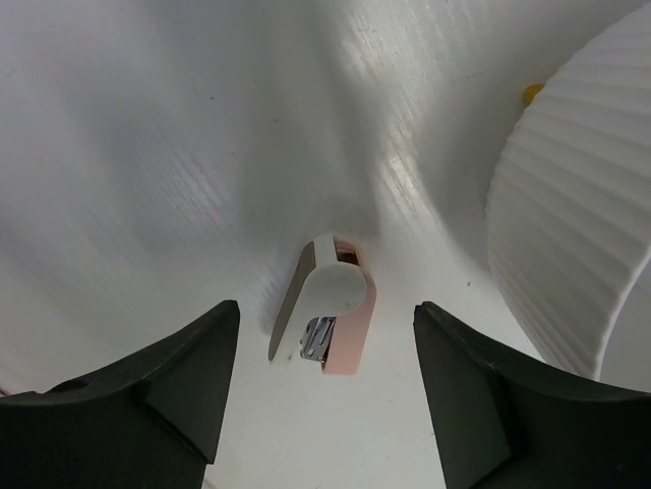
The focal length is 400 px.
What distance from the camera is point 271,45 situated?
139mm

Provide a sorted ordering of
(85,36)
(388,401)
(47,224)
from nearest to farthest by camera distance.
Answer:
(85,36), (47,224), (388,401)

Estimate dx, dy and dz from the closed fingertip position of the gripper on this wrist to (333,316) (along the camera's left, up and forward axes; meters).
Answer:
(-0.003, -0.006, 0.017)

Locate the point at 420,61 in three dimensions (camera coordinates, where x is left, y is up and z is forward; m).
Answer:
(-0.032, 0.068, 0.145)

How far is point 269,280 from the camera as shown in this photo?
0.185 meters

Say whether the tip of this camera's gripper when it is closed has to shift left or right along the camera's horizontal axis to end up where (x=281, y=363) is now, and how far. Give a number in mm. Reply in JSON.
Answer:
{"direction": "left", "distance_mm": 20}

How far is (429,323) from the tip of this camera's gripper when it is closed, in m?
0.041

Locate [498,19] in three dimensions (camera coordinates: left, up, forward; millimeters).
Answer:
(-59, 81, 140)

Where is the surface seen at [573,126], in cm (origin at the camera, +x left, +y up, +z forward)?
(-6.6, 3.4, 10.9)

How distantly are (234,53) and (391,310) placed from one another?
0.131 m

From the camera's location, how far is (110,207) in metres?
0.163

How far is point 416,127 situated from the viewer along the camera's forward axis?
156 millimetres

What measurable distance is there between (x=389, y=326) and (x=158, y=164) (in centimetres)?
12.9

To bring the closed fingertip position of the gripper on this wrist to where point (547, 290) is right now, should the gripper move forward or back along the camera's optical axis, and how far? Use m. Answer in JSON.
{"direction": "back", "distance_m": 0.039}

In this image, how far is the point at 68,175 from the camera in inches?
6.12

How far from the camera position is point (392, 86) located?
0.148 meters

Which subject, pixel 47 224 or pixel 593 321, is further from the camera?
pixel 47 224

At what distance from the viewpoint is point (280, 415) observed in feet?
0.749

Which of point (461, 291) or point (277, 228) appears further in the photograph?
point (461, 291)

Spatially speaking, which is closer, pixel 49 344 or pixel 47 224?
pixel 47 224

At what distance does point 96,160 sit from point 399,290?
0.140 meters

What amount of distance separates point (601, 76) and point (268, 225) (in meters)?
0.125

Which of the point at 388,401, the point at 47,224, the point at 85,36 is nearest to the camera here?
the point at 85,36

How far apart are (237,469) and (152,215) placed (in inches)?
6.85

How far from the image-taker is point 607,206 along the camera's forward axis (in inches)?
3.61

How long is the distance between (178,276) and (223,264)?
0.021 metres

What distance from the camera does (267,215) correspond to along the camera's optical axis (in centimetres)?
16.9
